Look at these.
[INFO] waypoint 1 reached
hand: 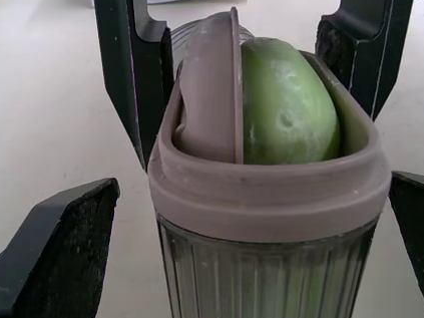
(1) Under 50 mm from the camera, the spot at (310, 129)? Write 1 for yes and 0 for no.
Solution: 0
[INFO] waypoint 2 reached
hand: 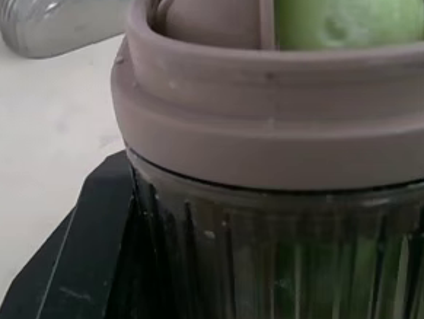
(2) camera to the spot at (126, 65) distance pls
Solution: 65 mm.
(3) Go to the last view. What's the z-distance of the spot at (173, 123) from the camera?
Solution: 57 mm.
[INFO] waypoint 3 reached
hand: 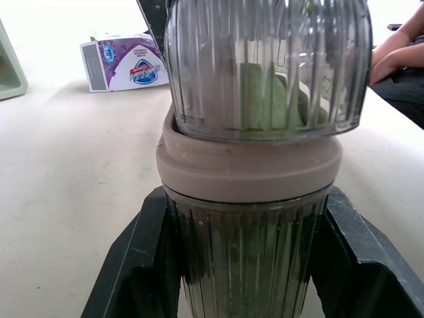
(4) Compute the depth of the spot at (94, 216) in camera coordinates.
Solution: 149 mm.
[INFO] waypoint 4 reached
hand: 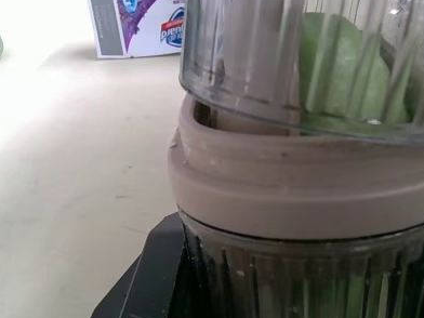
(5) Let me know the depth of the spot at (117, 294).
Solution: 67 mm.
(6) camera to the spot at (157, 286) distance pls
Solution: 67 mm.
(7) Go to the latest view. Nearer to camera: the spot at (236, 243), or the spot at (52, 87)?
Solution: The spot at (236, 243).
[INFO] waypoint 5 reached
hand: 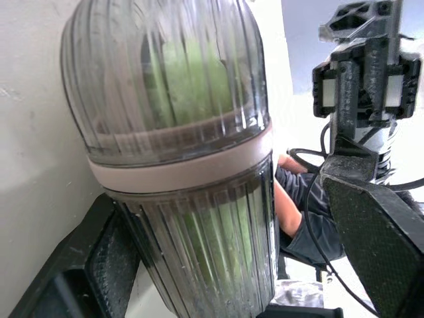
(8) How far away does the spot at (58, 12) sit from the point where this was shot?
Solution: 71 mm.
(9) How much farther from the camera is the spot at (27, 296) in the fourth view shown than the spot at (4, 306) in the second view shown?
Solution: 86 mm.
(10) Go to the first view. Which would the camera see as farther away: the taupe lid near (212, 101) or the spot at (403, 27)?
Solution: The spot at (403, 27).
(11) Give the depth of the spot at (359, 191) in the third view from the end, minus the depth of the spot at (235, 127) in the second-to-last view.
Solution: 95 mm.
